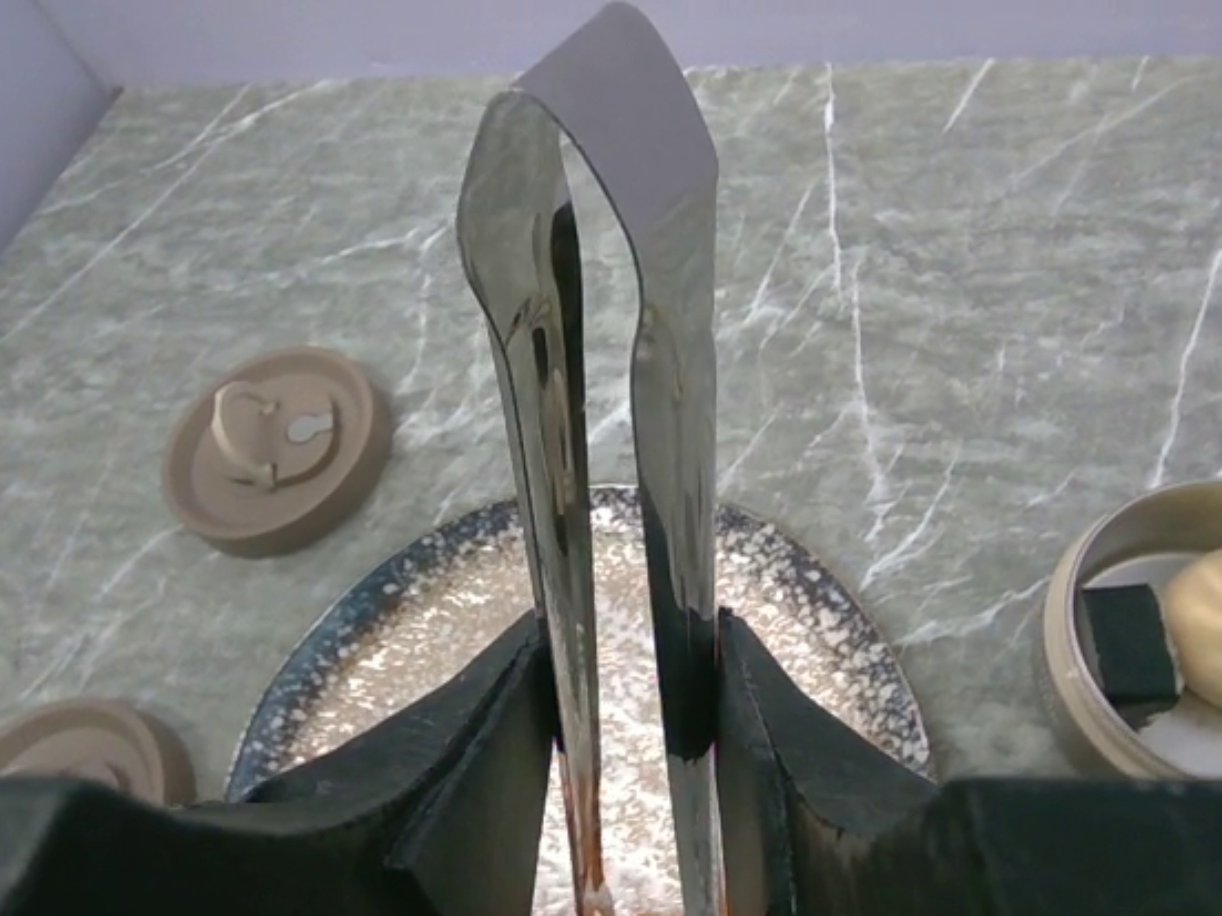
Q1. Would a 200 mm slot accommodate the round tan lid at (280, 449) widthwise? True or false?
A1. true

Q2. How far is it from the round tan lid at (280, 449) over to the speckled plate at (442, 597) (millimeters)?
A2. 127 mm

